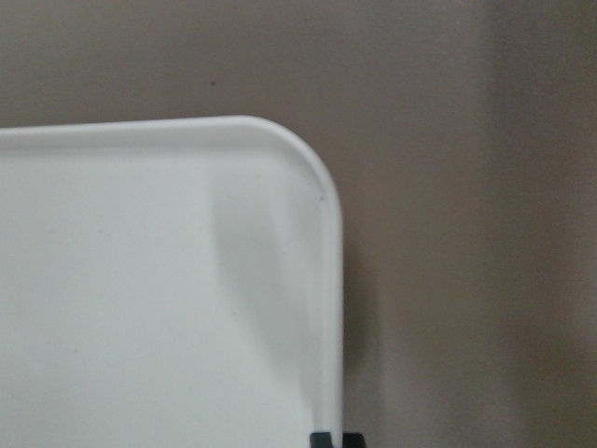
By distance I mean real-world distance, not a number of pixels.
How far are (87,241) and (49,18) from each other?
0.23 meters

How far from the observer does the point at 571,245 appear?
8.75 inches

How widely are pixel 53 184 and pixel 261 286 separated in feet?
0.36

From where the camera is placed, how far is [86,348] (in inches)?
7.57

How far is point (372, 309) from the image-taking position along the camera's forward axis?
27.0 cm

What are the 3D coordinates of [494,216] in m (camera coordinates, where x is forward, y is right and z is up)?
(0.234, 0.106, 0.004)

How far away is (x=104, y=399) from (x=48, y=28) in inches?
11.26

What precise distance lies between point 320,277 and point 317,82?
0.451ft

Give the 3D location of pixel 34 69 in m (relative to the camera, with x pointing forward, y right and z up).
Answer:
(0.342, -0.210, 0.122)

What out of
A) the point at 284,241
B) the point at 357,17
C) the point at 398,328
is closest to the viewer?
the point at 284,241

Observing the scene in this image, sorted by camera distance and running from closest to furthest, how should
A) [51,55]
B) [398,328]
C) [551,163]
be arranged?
[551,163] < [398,328] < [51,55]

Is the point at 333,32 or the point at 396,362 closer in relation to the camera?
the point at 333,32

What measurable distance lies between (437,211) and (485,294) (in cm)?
5.4

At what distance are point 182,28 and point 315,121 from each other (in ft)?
0.37

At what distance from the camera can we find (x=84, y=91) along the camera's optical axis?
32.6cm

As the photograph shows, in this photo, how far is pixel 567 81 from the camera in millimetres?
210

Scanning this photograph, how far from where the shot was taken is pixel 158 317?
184mm

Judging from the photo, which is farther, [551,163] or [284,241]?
[551,163]

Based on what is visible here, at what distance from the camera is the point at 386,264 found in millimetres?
262

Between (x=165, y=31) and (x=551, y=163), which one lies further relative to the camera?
(x=165, y=31)

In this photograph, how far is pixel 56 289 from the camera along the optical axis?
0.642ft

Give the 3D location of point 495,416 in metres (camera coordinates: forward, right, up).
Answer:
(0.253, 0.115, -0.114)

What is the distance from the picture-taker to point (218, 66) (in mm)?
280
